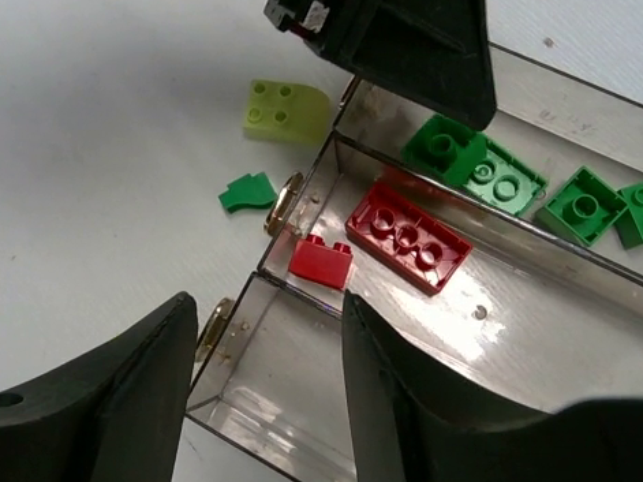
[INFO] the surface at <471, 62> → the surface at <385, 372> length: 15.6 centimeters
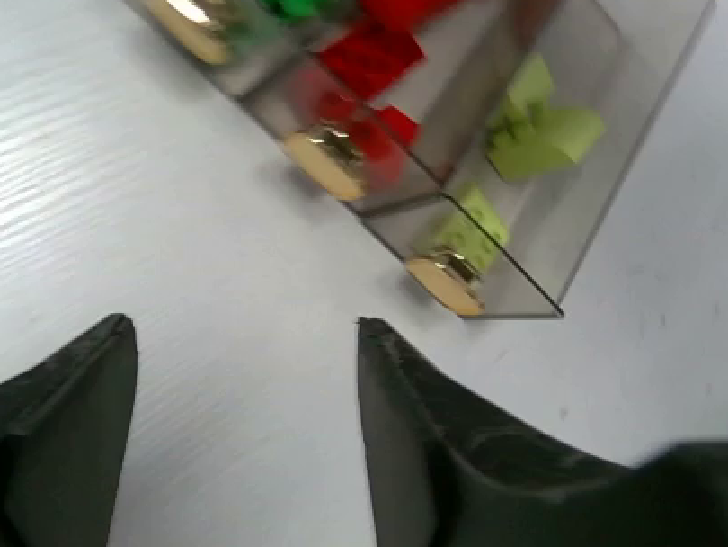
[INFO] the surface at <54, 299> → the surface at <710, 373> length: 39.9 centimeters
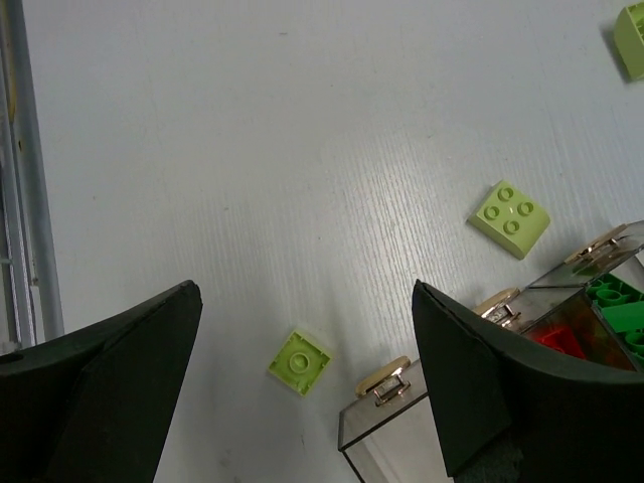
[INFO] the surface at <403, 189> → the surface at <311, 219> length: 7.0 centimeters
